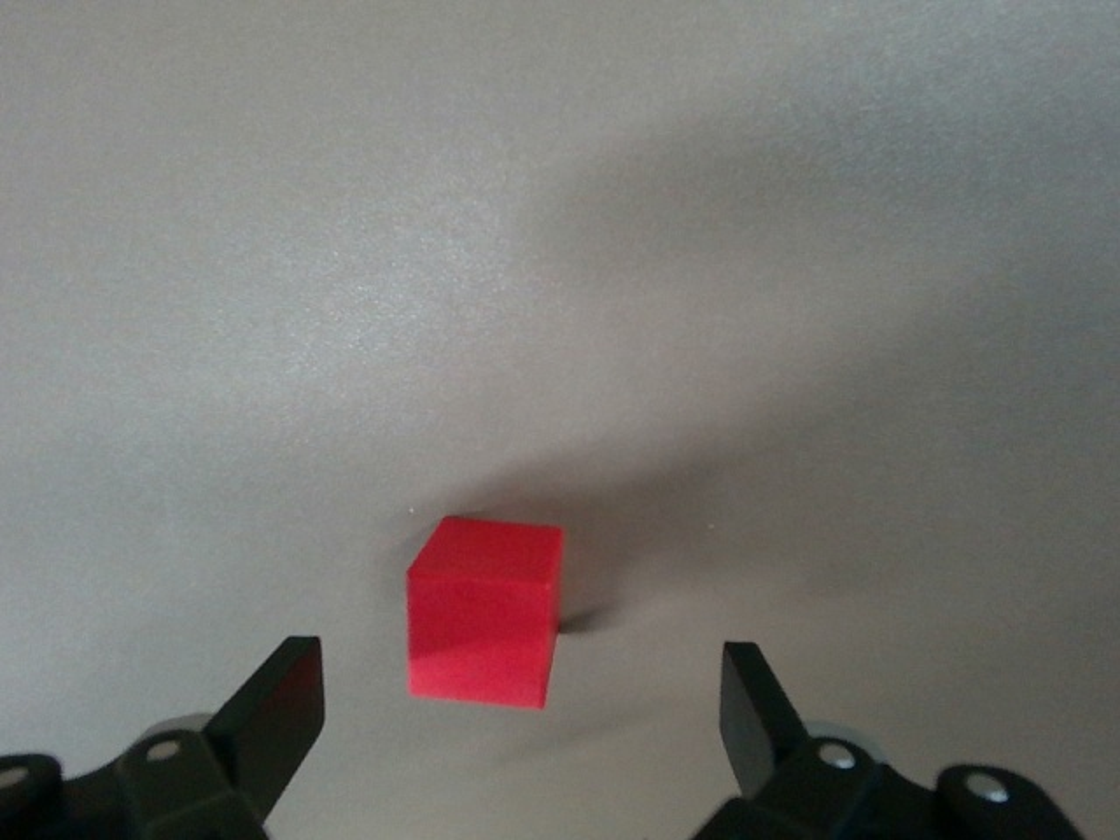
open gripper how much for the red cube (centimetres)?
About 3.8cm.
From the camera, how far is the red cube (centimetres)?
It's 17.0cm away.
